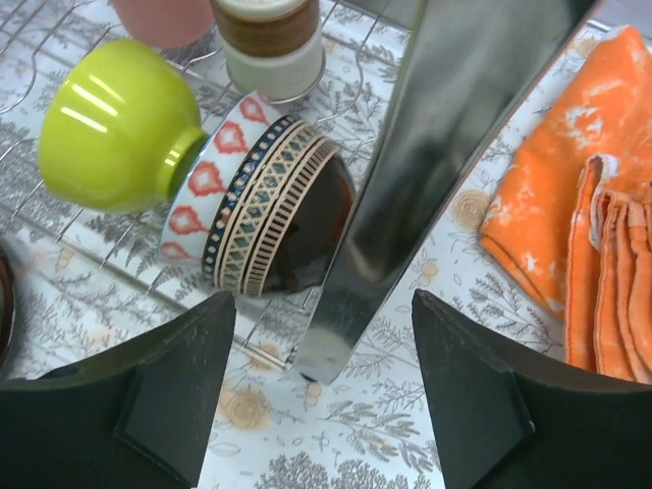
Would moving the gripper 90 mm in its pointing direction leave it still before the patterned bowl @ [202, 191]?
Nope
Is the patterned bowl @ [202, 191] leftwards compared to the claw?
Yep
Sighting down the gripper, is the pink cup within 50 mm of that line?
Nope
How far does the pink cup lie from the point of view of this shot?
284 mm
